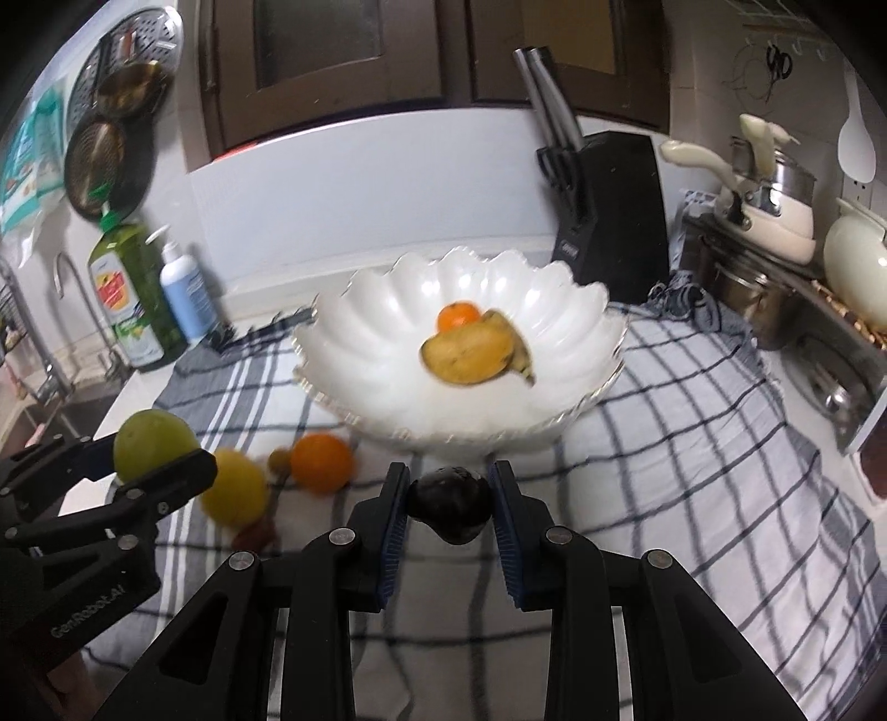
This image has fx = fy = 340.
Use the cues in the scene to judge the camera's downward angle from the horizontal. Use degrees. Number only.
37
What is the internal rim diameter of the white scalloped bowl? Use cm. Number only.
27.0
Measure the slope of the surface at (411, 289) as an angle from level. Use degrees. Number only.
52
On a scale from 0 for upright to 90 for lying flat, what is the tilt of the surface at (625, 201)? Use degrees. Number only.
1
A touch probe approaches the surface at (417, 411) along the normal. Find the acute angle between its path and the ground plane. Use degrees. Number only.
86
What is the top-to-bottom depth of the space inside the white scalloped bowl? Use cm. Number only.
6.3
